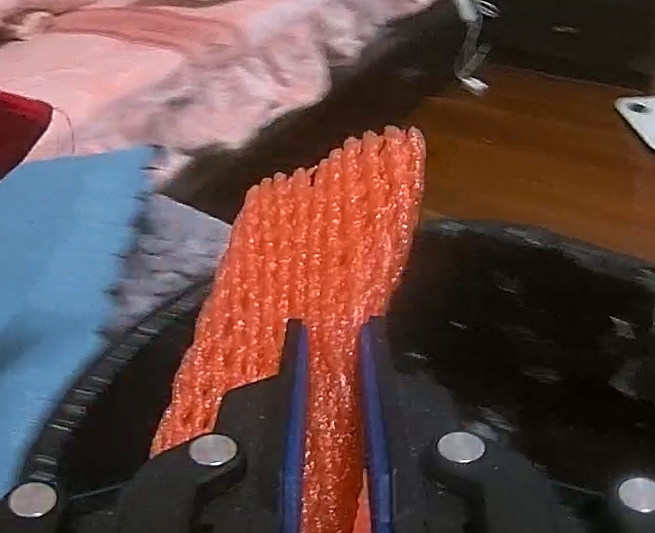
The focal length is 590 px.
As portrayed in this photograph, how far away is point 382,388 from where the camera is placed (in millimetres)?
97

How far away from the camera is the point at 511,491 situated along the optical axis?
7.0 centimetres

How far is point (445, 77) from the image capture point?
63.05 inches

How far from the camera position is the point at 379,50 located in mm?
1275

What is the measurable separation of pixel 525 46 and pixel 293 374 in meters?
1.766

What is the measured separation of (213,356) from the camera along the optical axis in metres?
0.133

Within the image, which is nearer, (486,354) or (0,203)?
(486,354)

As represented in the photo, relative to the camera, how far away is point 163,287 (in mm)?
543

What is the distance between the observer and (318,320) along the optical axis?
0.131 m

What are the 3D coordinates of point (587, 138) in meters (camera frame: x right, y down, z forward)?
(0.659, -0.308, 1.361)

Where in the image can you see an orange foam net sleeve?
(324, 261)

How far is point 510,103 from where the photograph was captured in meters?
1.533

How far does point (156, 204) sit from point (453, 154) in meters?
0.975

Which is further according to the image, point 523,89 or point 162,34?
point 523,89

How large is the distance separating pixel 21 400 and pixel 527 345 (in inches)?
11.70

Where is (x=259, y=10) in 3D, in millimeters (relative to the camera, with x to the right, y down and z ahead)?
(-127, -470, 1010)

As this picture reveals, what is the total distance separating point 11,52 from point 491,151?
110.1 cm

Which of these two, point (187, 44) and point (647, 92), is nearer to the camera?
point (187, 44)
